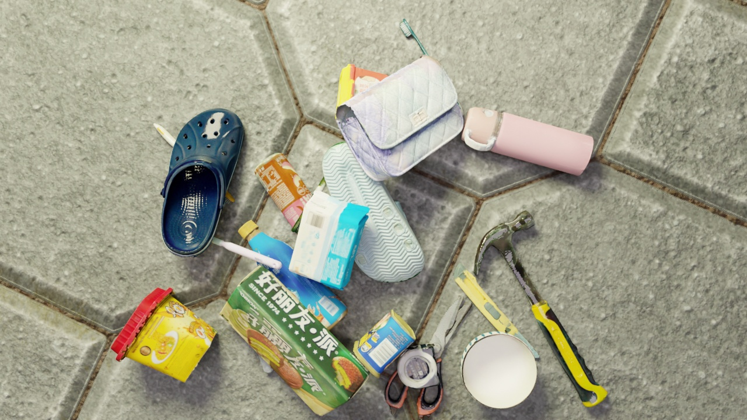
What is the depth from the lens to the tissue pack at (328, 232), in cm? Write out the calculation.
Opposite edges: (339, 200), (315, 281)
True span across the line of sight ~ 12.8 cm
Span in pixels = sqrt((339 - 315)**2 + (281 - 200)**2) = 84 px
Focal length ~ 540 px
Depth = focal length * true span / span in pixels = 540 * 12.8 / 84 = 82.3 cm
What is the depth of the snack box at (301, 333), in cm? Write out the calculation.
Opposite edges: (237, 286), (349, 399)
True span across the line of sight ~ 24.9 cm
Span in pixels = sqrt((349 - 237)**2 + (399 - 286)**2) = 159 px
Depth = focal length * true span / span in pixels = 540 * 24.9 / 159 = 84.6 cm
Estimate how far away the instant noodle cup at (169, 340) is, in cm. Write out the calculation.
Opposite edges: (171, 288), (120, 360)
True span across the line of sight ~ 14.2 cm
Span in pixels = sqrt((171 - 120)**2 + (360 - 288)**2) = 88 px
Depth = focal length * true span / span in pixels = 540 * 14.2 / 88 = 87.1 cm
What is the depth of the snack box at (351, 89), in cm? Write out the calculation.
Opposite edges: (336, 106), (386, 74)
True span across the line of sight ~ 9.7 cm
Span in pixels = sqrt((386 - 336)**2 + (106 - 74)**2) = 59 px
Depth = focal length * true span / span in pixels = 540 * 9.7 / 59 = 88.8 cm
